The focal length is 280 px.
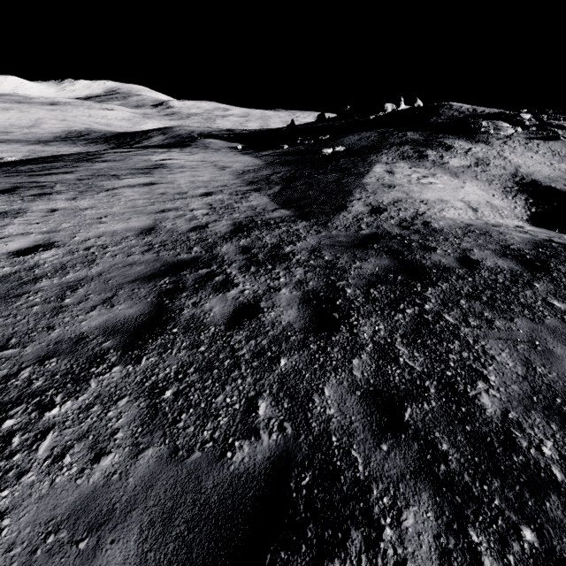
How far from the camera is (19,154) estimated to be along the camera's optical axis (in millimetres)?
47375

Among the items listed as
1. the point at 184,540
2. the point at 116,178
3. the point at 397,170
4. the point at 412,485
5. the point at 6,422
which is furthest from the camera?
the point at 397,170

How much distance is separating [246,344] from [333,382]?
1044mm

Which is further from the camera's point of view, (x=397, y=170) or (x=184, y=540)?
(x=397, y=170)

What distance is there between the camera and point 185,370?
2.79 meters

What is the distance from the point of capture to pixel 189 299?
13.1 feet

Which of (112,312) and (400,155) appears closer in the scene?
(112,312)

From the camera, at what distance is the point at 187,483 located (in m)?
1.87

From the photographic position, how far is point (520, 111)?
27.9 meters

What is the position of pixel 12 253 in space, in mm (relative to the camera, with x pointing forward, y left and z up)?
(5297, 5057, 555)

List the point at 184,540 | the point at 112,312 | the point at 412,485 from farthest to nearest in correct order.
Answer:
the point at 112,312
the point at 412,485
the point at 184,540

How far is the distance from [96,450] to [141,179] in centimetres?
1233

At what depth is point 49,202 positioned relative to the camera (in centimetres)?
812

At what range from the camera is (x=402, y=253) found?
18.1 feet

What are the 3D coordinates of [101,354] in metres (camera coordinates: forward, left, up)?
(2.98, 1.92, -0.75)

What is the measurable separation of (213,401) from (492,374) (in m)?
2.59

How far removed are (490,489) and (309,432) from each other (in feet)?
3.91

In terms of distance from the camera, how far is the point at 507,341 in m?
3.08

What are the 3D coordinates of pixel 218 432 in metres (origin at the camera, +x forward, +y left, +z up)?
(2.20, 0.50, -1.16)

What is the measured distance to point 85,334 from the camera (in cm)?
327

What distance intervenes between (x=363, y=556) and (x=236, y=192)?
1086 cm

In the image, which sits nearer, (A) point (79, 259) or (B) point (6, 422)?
(B) point (6, 422)

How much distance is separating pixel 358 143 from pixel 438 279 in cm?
2200
